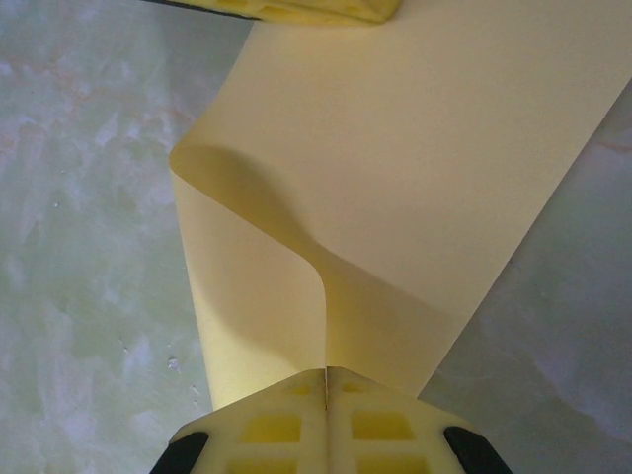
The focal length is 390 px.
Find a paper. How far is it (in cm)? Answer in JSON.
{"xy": [365, 173], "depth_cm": 10.2}
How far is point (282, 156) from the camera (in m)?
0.11
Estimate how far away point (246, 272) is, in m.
0.11
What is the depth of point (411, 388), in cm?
9.6
